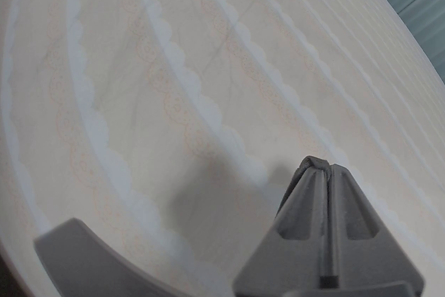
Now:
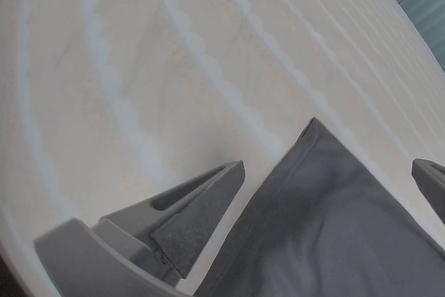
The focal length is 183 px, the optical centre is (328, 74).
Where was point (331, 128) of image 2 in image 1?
[322, 151]
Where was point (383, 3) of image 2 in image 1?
[383, 13]
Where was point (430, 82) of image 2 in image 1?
[430, 94]
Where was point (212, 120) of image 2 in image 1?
[186, 140]
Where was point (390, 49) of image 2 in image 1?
[389, 60]
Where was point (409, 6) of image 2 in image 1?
[409, 16]
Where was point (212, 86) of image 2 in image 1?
[189, 102]
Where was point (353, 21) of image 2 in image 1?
[350, 31]
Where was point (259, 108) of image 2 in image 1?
[240, 128]
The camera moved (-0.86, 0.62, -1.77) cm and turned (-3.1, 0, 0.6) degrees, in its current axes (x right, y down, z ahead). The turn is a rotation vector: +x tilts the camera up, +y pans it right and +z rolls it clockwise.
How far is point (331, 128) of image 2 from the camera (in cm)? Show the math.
Same point in image 1: (322, 151)
Lens distortion: small
Corrected for the turn = (322, 151) rotated by (3.1, 0, -0.6) degrees = (323, 140)
Shift in y = 140 - 128 = 12 px
Pixels from centre = 140 - 74 = 66 px
Depth = (focal length * move down - pixels from centre * move ahead) / shift = (183 * 0.62 - 66 * (-1.77)) / 12 = (113.46 - (-116.82)) / 12 = 230.28 / 12 = 19.2 cm
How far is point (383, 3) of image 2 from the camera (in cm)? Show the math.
Same point in image 1: (383, 13)
Lens distortion: too large to triangulate
Depth by eye: about 70.8 cm
